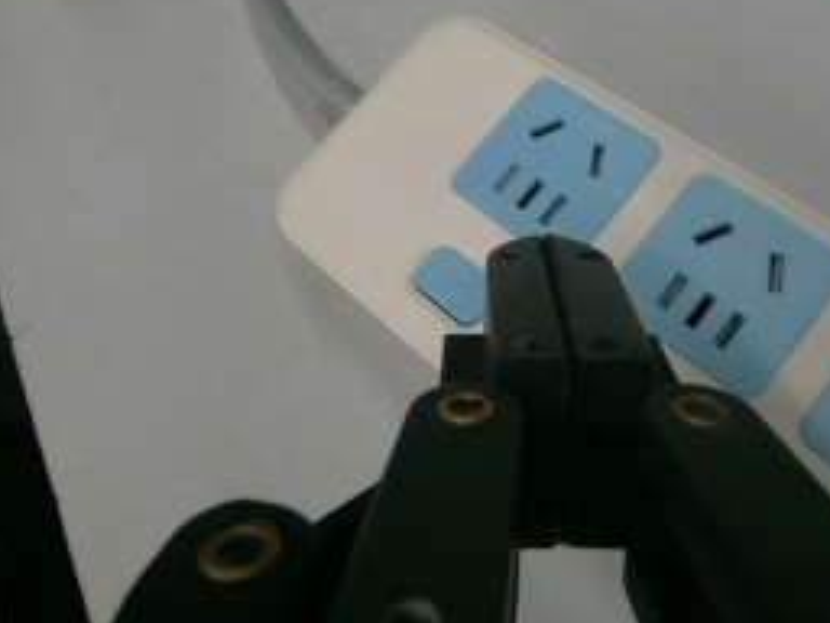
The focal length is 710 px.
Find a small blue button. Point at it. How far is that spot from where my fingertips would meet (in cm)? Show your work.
Where the fingertips would meet: pixel (524, 281), depth ≈ 11.2 cm
Small blue button: pixel (452, 287), depth ≈ 14.7 cm
Forward = object depth - fingertip depth = 14.7 - 11.2 = 3.5 cm
Right of the fingertips ≈ -1.2 cm
Down from the fingertips ≈ 0.3 cm
Straight-line distance = √(forward² + right² + down²) = √(3.5² + (-1.2)² + 0.3²) = 3.7 cm
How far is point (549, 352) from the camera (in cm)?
7.3
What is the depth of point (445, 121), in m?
0.162
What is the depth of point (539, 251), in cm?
9.6
